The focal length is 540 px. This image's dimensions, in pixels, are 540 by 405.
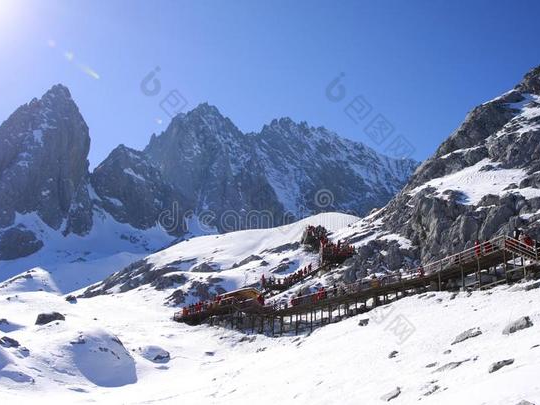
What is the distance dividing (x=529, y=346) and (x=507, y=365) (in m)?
1.80

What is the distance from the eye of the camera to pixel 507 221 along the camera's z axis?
58.2 metres

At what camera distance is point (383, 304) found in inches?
1661

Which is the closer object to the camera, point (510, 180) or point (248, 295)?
point (248, 295)

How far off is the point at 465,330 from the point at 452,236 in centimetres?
3903

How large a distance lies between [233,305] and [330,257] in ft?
78.1

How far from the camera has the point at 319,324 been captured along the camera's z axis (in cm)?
4741

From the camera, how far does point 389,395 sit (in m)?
18.6

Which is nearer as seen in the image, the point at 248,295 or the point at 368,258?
the point at 248,295

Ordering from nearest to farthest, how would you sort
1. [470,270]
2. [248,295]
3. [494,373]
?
[494,373]
[470,270]
[248,295]

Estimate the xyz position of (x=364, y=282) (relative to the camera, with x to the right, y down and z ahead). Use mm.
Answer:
(7941, 6724, 45599)

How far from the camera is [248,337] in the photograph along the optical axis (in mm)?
48265

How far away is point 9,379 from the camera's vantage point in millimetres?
33901

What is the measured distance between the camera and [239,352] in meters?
45.4

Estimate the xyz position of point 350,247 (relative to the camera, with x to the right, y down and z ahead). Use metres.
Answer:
(10.91, 6.10, 73.55)

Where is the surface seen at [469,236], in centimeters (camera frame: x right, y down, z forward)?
(2207, 376, 5993)

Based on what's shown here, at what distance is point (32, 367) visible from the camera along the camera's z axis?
120ft

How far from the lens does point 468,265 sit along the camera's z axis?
37.4 meters

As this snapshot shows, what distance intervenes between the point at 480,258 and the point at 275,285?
36.4 metres

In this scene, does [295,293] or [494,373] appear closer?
[494,373]

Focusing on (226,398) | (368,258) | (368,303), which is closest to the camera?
(226,398)

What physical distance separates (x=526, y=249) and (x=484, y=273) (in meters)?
6.18

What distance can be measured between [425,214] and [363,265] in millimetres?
10373
